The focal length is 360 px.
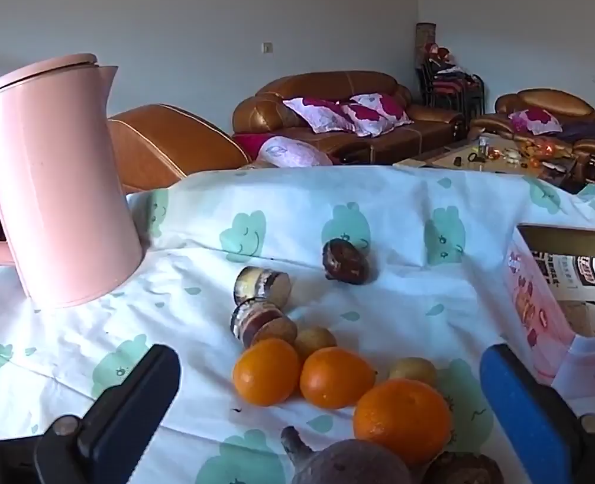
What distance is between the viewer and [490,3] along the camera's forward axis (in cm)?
316.2

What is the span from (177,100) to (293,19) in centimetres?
127.9

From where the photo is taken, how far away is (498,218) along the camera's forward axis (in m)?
0.301

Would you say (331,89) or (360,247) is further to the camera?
(331,89)

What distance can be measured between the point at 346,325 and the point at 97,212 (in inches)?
9.31

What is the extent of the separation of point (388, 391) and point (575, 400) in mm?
128

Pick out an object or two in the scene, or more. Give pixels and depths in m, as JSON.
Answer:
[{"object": "pink kettle", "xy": [55, 189], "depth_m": 0.256}]

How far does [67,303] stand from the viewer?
283mm

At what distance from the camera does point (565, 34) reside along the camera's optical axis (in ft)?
8.930

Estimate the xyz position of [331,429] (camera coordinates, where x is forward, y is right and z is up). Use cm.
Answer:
(17.2, 1.6, -9.9)

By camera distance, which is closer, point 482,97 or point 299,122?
point 299,122

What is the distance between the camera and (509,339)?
0.208 meters

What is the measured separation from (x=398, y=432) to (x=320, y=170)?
10.89 inches

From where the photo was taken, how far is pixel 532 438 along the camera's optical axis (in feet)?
0.202

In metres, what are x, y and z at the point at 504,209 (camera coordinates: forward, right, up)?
(0.302, 0.195, 0.031)

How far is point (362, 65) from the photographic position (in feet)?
11.164

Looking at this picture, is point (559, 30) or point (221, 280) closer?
point (221, 280)

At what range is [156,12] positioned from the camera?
188.4cm
